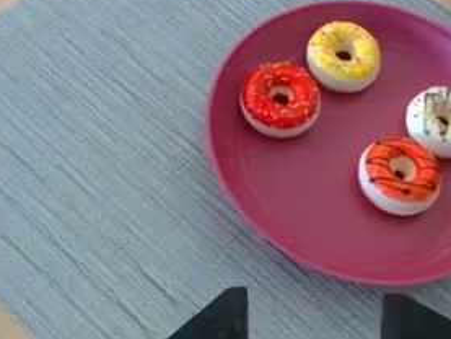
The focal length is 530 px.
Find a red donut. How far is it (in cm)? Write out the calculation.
Pixel: (279, 93)
Endpoints: (241, 100), (319, 100)
Apparent size = 319 - 241 = 78 px
True size ~ 4.9 cm
Depth = focal length * true size / apparent size = 530 * 4.9 / 78 = 33.3 cm
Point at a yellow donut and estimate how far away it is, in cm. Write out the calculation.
Pixel: (344, 59)
Endpoints: (306, 57), (380, 57)
Apparent size = 380 - 306 = 74 px
True size ~ 4.9 cm
Depth = focal length * true size / apparent size = 530 * 4.9 / 74 = 35.1 cm
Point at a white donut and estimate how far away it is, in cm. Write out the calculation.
Pixel: (442, 119)
Endpoints: (443, 87), (443, 157)
Apparent size = 157 - 87 = 70 px
True size ~ 4.6 cm
Depth = focal length * true size / apparent size = 530 * 4.6 / 70 = 34.8 cm
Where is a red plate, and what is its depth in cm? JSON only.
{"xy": [287, 176], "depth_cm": 32.7}
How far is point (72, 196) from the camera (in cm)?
31.2
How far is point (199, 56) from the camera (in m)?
0.358
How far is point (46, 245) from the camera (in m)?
0.300
